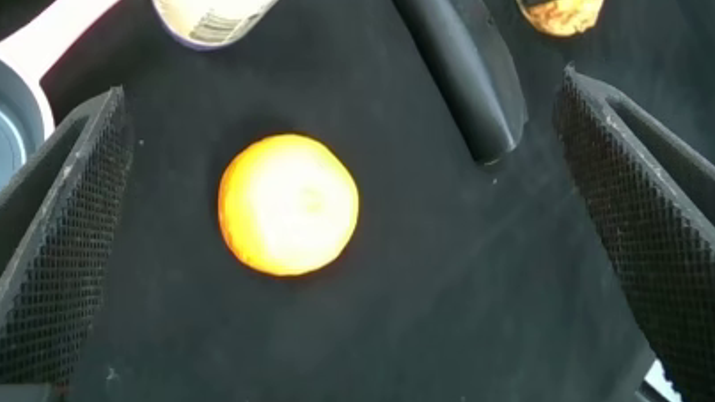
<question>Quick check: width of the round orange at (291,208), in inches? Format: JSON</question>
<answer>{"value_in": 2.9}</answer>
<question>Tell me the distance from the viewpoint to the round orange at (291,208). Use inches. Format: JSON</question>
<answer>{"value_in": 11.2}</answer>
